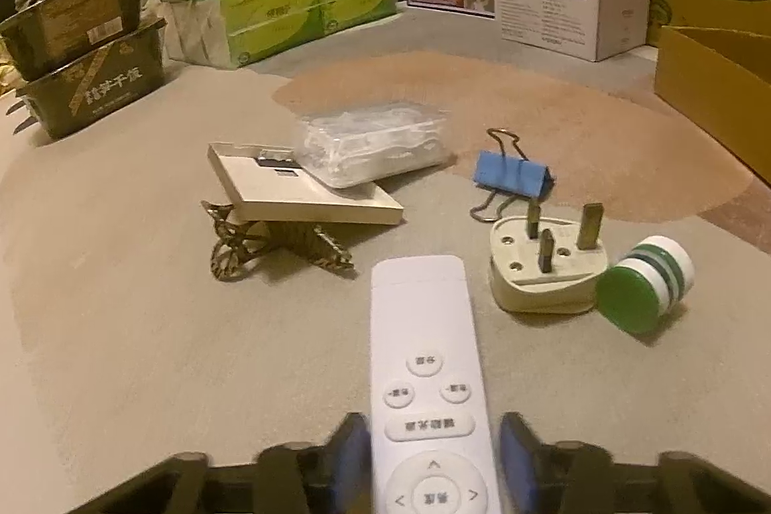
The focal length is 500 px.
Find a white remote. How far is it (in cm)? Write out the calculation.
Position in the image: (426, 335)
Edge pixels: (370, 409), (487, 406)
Span in the image = √((487 − 370)² + (409 − 406)²) = 117 px
Actual span ≈ 3.6 cm
Depth = focal length × actual span ÷ span in the image = 500 × 3.6 ÷ 117 = 15.4 cm
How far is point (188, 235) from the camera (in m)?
0.264
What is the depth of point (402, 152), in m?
0.273
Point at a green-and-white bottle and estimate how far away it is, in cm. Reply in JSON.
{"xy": [645, 282], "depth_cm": 17.9}
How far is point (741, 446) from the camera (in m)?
0.155
